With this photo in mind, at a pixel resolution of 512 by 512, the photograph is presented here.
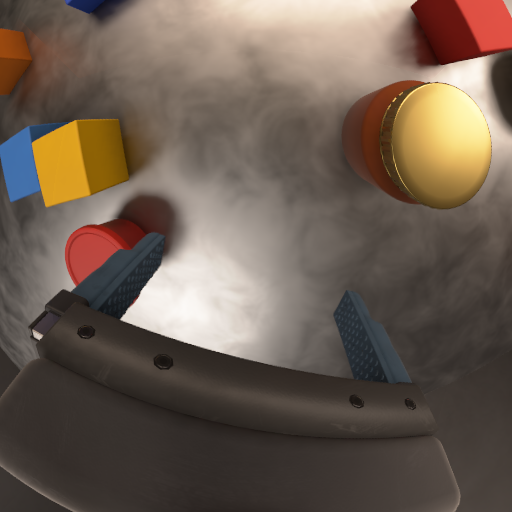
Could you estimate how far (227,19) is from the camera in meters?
0.162

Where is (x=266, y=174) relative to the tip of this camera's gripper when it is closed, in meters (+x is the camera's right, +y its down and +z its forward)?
(0.010, -0.085, 0.072)

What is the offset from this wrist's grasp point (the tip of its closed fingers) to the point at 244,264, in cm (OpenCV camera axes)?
(-1.1, -0.4, 11.4)

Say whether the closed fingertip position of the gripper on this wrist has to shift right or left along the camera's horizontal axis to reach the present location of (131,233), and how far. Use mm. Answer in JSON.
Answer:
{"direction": "left", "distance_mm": 122}

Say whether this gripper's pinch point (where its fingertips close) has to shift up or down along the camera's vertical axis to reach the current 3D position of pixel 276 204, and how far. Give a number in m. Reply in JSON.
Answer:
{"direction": "up", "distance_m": 0.060}

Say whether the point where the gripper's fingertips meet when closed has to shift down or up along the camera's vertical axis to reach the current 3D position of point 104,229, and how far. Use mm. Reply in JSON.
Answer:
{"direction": "up", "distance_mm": 37}

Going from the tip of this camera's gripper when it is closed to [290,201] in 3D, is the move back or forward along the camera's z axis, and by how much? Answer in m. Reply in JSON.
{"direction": "forward", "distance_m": 0.081}

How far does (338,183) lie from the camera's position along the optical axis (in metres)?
0.220

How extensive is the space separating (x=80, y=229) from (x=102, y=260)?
0.037m

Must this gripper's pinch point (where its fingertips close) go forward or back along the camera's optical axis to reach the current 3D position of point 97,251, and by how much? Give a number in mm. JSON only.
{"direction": "forward", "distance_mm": 64}

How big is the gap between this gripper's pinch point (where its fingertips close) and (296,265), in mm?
116

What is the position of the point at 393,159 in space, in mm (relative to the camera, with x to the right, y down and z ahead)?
(71, -50, 116)

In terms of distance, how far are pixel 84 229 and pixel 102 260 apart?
0.034 meters

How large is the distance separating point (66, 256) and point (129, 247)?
3.23 inches

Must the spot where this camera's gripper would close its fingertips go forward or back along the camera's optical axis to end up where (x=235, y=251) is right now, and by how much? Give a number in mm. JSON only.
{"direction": "forward", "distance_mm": 108}

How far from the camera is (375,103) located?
12.9cm

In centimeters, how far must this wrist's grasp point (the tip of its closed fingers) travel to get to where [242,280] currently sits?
12.4

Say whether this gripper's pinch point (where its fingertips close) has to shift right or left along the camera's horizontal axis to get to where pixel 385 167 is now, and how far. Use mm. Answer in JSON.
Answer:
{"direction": "right", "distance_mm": 76}

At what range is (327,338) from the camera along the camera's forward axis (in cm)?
29.9

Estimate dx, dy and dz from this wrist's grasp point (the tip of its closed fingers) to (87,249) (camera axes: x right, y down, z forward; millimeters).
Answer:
(-161, -19, 64)
